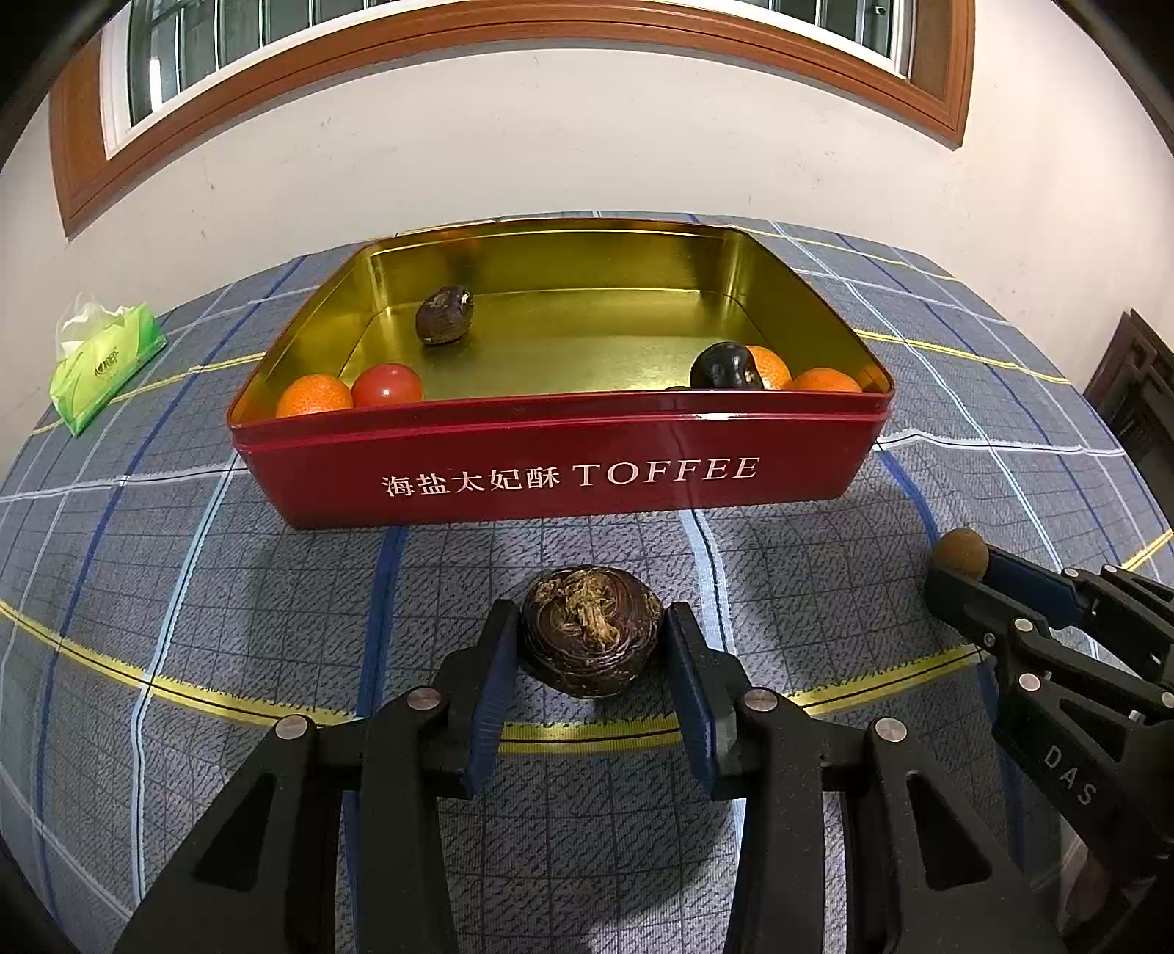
### If the image is rotated 180 degrees, which side of the wrinkled dark fruit at 588,621 does the red tomato at 385,382 end up on: left or right?
right

### In pixel coordinates where y counts downward from the top row, which of the wrinkled dark fruit at 588,621 or the red tomato at 385,382 has the smaller y value?
the red tomato

### If the image is covered over from the top downward, is the wrinkled dark fruit at 588,621 hidden before the red tomato at 385,382?
no

### In a copy of this image mirrored top-to-bottom, is the red tomato at 385,382 to the left or right of the wrinkled dark fruit at 588,621?
left

### Does a rightward nudge carry the orange at 315,392 away from the centre or toward the centre of the image?
toward the centre

